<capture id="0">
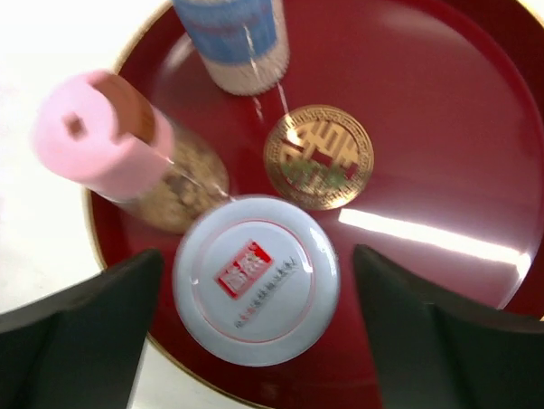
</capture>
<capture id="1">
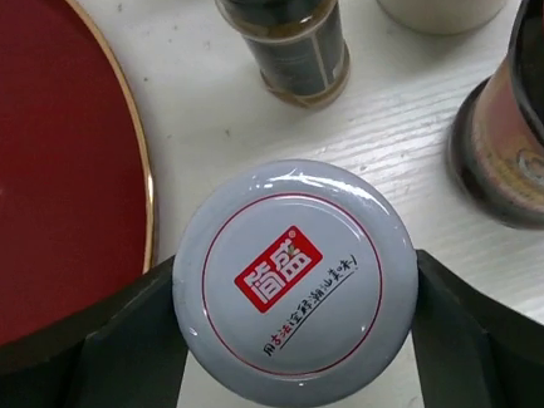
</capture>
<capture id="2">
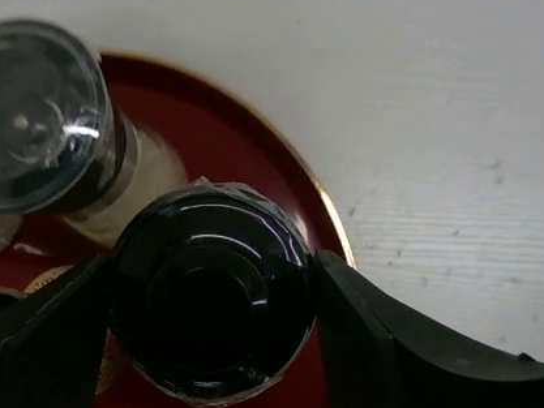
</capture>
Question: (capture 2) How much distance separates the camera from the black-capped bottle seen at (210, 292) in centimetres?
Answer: 13.1

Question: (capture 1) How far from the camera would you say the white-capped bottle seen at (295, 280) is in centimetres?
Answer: 11.3

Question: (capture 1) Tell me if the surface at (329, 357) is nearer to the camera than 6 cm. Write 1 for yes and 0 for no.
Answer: 0

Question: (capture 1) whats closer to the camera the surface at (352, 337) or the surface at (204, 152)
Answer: surface at (352, 337)

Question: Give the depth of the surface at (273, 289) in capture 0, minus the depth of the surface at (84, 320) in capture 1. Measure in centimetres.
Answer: 3.0

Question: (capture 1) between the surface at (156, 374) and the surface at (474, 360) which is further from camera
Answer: surface at (156, 374)

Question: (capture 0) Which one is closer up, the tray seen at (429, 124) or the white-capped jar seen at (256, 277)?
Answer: white-capped jar

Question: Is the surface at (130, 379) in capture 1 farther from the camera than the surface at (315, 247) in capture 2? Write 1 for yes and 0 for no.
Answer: 0

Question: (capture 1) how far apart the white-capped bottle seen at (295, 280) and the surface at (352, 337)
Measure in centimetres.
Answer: 1.8

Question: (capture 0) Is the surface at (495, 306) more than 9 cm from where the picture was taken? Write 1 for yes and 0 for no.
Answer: 1

